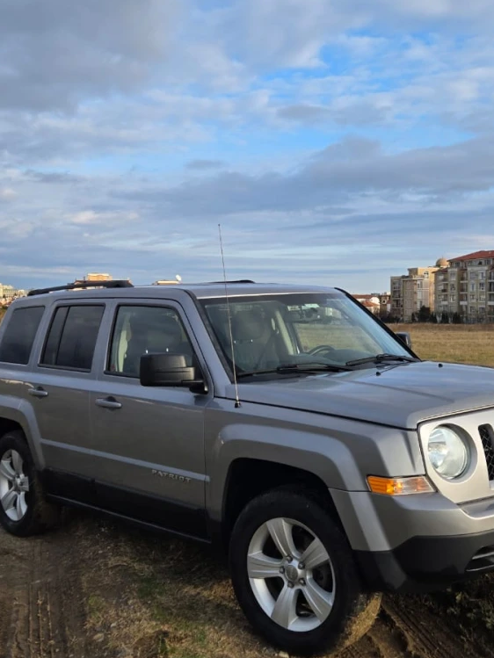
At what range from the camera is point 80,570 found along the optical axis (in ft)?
16.8

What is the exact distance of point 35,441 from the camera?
5536 mm

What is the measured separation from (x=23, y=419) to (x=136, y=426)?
1586 mm

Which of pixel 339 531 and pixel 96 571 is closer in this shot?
pixel 339 531

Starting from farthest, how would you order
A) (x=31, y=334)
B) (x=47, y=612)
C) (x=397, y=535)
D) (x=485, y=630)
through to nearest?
(x=31, y=334), (x=47, y=612), (x=485, y=630), (x=397, y=535)

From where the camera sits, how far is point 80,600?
4545mm

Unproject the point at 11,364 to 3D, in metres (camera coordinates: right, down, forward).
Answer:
(-1.91, 0.29, 6.04)

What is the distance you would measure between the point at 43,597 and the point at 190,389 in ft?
5.78

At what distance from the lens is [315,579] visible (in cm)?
353

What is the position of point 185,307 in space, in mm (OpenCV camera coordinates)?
(-377, -133, 4483)

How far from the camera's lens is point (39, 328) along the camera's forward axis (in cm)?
582

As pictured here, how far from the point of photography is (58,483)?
5.34 metres

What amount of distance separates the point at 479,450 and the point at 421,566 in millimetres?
588

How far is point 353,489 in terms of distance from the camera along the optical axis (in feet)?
10.4

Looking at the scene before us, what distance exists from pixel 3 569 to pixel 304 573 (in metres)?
2.71

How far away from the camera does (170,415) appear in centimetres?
422

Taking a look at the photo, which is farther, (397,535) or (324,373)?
(324,373)

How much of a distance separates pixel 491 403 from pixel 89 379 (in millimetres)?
2746

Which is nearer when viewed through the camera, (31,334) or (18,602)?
(18,602)

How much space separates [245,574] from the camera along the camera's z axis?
3718 mm

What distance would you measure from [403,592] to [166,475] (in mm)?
1608

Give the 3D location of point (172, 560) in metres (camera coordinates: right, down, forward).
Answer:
(-0.52, 1.63, 5.14)

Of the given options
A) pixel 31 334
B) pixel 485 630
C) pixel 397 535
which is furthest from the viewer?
pixel 31 334
